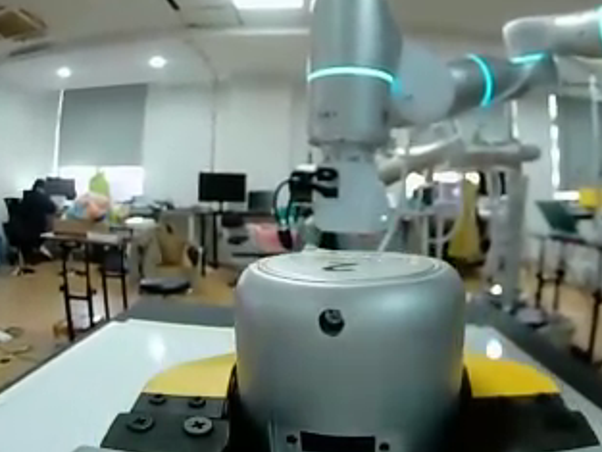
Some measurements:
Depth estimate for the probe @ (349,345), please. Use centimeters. 7.2 cm
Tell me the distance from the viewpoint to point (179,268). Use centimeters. 349.8 cm
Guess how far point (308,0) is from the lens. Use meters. 3.187 m
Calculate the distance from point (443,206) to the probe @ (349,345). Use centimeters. 488.1 cm
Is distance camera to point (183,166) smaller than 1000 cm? Yes
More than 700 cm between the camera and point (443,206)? No
